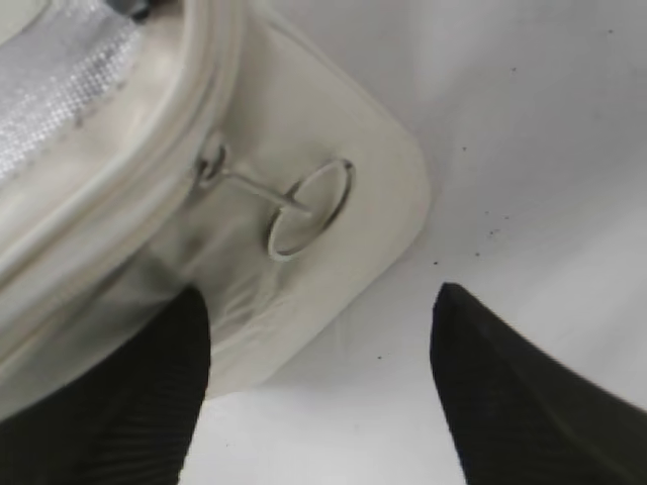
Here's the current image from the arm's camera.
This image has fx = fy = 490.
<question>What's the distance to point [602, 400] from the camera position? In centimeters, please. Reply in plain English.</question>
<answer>The distance from the camera to point [602, 400] comes out to 7.3cm.</answer>
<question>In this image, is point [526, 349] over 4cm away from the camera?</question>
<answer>Yes.</answer>
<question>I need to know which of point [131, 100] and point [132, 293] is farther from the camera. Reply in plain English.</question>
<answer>Comparing how far point [131, 100] and point [132, 293] are from the camera, the farther is point [132, 293].</answer>
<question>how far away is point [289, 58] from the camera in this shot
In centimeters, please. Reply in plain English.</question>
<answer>From where the picture was taken, point [289, 58] is about 9.5cm away.</answer>
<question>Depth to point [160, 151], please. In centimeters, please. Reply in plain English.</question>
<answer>The estimated depth of point [160, 151] from the camera is 7.4cm.</answer>
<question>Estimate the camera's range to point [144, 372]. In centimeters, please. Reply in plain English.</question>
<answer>From where the picture was taken, point [144, 372] is about 8.3cm away.</answer>
